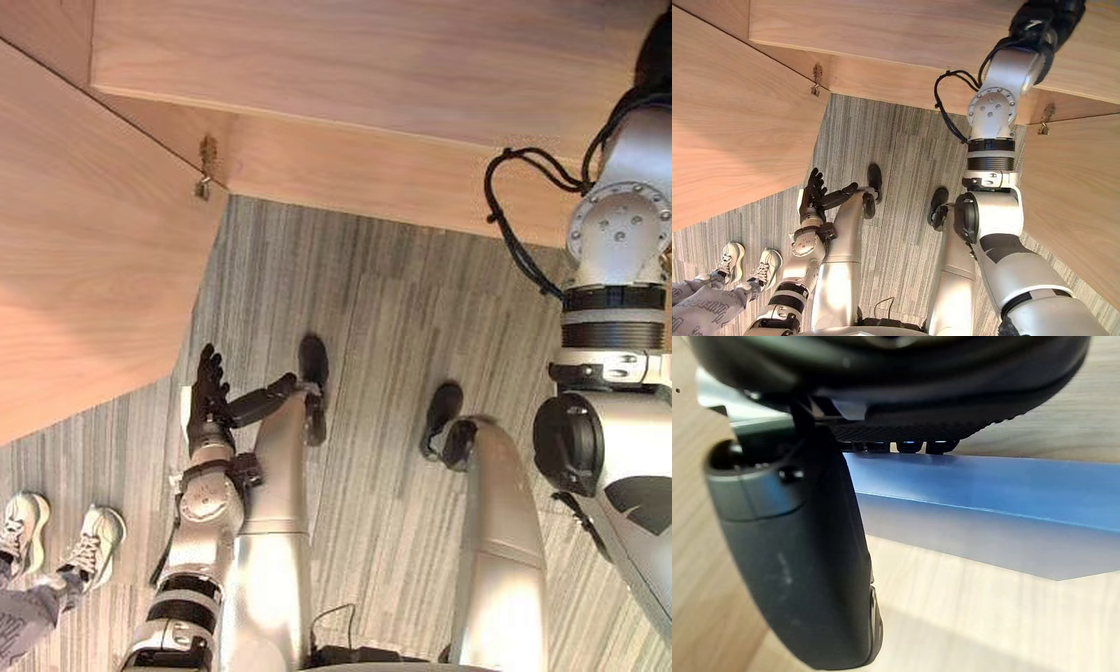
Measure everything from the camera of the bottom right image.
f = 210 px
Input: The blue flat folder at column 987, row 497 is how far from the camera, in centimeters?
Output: 10.9 centimeters
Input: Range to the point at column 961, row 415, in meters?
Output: 0.058 meters
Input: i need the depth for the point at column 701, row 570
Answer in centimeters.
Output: 26.1 centimeters
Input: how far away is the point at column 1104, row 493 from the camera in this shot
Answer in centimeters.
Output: 10.0 centimeters
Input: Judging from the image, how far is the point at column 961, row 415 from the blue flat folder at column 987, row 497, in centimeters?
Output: 6.2 centimeters
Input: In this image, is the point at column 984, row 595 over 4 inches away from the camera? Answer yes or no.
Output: yes
